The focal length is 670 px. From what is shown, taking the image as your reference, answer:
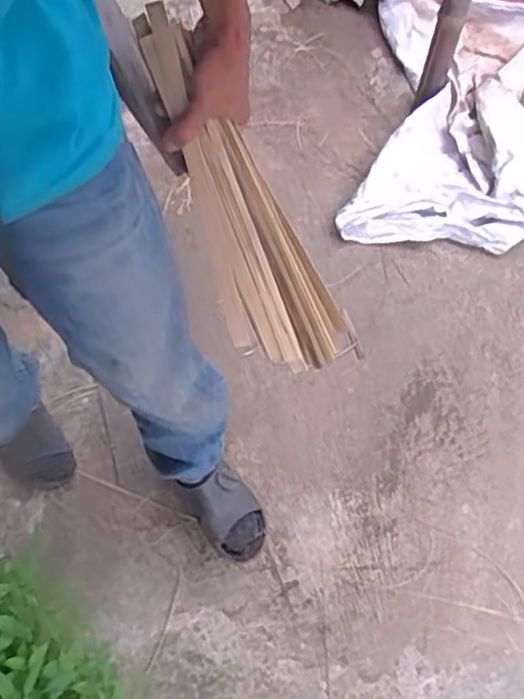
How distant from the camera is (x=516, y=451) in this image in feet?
4.356

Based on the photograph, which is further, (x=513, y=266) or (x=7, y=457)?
(x=513, y=266)

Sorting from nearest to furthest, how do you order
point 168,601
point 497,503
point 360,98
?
1. point 168,601
2. point 497,503
3. point 360,98

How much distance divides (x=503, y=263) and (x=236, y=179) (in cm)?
99.5

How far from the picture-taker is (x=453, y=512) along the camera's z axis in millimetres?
1240

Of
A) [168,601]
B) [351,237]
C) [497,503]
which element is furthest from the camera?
[351,237]

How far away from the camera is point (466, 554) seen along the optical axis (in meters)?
1.203

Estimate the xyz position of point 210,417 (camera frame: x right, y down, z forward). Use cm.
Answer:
(-6.1, 8.0, 79.5)

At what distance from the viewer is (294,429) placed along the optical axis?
1.289m

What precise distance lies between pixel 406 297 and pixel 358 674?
0.746m

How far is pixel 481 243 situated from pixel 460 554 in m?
0.688

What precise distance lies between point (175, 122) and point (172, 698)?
0.884 m

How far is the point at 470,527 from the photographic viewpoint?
4.030ft

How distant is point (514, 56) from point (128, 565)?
1480mm

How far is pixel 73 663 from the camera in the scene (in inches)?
30.59

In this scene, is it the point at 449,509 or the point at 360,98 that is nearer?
the point at 449,509

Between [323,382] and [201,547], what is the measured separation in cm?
39.1

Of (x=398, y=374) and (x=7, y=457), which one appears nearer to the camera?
(x=7, y=457)

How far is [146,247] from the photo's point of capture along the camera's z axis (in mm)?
637

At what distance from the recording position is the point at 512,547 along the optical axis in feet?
4.013

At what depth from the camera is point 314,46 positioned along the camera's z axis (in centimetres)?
171.6

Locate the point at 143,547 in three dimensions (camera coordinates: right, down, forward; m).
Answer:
(-0.207, 0.347, 1.177)

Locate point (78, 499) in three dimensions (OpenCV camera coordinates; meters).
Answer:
(-0.323, 0.265, 1.191)
